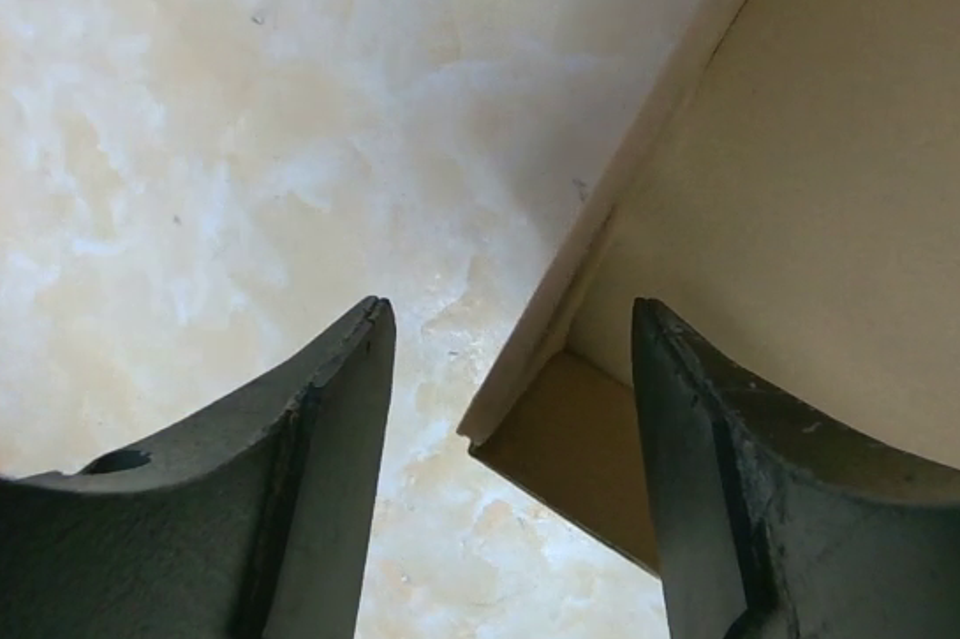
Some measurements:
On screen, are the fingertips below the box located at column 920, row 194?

yes

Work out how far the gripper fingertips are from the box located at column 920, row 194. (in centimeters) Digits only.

9.6

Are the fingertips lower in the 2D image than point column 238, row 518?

no

